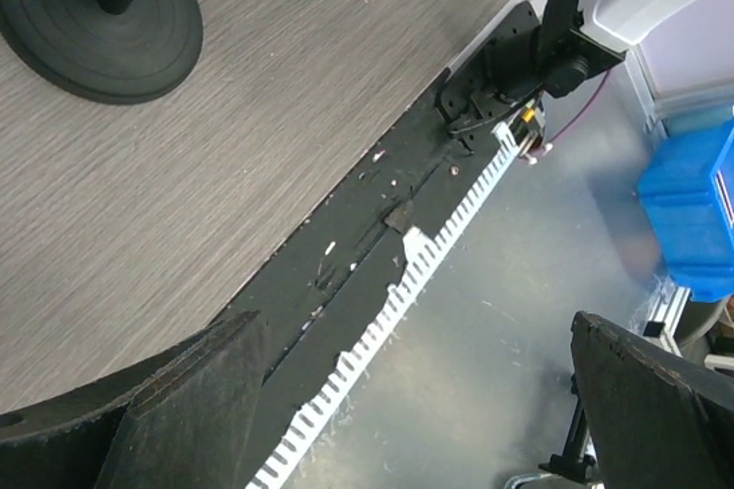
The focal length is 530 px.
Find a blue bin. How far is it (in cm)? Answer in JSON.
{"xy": [701, 232], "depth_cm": 75.4}
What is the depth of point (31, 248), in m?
0.299
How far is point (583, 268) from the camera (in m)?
0.679
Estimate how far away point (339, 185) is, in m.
0.437
